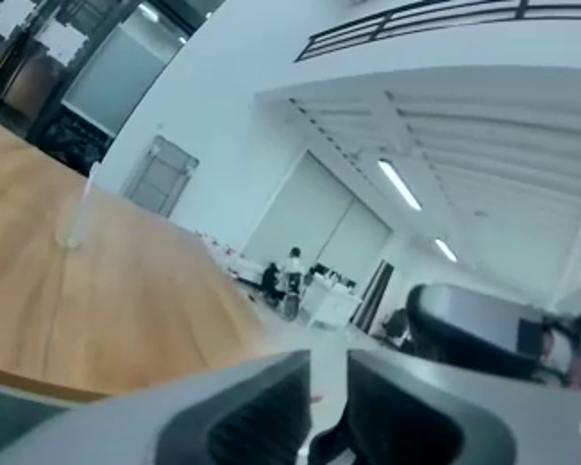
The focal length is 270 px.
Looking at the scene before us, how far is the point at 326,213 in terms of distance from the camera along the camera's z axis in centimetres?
475.6

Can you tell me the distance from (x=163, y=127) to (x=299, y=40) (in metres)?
2.152

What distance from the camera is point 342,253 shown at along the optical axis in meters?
5.303

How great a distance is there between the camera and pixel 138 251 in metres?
0.648

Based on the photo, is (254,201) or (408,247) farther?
(408,247)

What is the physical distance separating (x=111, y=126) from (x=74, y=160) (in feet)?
2.237

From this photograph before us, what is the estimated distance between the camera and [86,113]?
2.601 metres

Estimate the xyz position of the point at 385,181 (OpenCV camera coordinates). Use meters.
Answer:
(1.558, -0.841, 4.229)

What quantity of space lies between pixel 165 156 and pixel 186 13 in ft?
5.908

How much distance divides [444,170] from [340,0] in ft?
9.884

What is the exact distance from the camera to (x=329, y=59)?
2.282 meters

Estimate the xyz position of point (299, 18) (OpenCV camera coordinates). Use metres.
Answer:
(0.074, -2.916, 3.087)

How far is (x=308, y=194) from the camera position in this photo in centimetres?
439.9

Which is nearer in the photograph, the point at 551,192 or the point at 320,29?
the point at 551,192

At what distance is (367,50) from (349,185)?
9.317 ft

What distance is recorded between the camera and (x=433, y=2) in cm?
174.7

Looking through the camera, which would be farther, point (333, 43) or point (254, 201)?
point (254, 201)

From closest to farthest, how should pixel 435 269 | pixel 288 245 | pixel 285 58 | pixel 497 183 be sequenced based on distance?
pixel 497 183 → pixel 285 58 → pixel 288 245 → pixel 435 269

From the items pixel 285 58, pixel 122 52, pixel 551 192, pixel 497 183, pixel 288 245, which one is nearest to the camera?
pixel 551 192

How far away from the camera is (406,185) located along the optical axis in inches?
116.87

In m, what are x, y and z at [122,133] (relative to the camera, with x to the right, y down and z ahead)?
(-1.889, -1.084, 2.678)

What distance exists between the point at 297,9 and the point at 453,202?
3386 mm

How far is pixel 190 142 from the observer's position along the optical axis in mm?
3060
